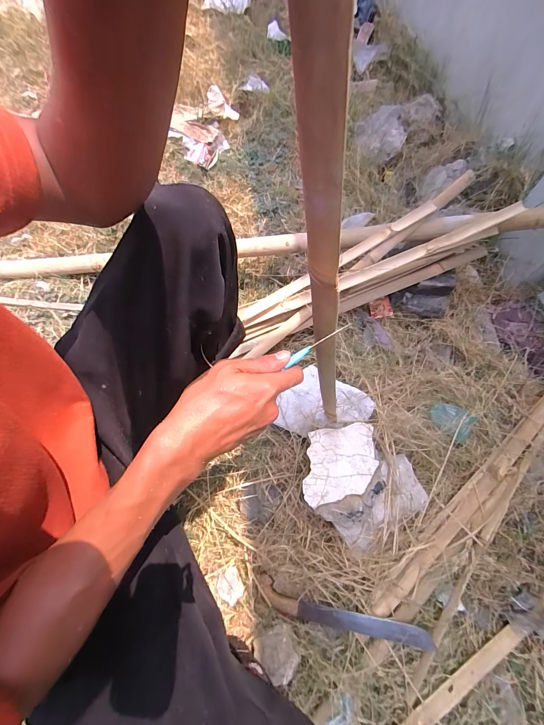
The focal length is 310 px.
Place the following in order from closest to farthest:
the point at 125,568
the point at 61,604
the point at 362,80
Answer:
the point at 61,604 < the point at 125,568 < the point at 362,80

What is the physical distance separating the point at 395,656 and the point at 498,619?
0.697 feet

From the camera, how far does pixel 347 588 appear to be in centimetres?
59.0

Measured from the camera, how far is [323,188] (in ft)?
0.554

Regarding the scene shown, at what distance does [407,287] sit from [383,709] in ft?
2.677

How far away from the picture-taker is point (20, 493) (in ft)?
0.784

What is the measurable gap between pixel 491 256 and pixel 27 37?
2313 mm

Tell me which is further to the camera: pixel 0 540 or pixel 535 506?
pixel 535 506

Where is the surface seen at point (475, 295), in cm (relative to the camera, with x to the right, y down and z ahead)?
(56.6, -18.7, 87.0)

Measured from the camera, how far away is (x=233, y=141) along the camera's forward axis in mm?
1113

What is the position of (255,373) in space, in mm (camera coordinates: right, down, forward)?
(-14, 10, 274)

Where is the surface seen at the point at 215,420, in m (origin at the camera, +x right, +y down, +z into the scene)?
(-0.045, 0.047, 0.252)

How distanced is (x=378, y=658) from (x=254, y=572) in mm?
256

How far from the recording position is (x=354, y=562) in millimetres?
580

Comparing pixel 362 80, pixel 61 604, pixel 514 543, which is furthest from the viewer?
pixel 362 80

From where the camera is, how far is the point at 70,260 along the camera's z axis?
0.883 metres

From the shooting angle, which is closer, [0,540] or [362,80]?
[0,540]

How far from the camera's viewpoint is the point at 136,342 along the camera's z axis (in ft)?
1.152

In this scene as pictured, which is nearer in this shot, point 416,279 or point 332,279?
point 332,279

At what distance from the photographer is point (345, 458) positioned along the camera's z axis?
23.58 inches

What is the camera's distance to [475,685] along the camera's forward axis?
0.544 m

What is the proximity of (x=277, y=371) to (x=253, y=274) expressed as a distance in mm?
620

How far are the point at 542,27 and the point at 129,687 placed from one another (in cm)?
141.5
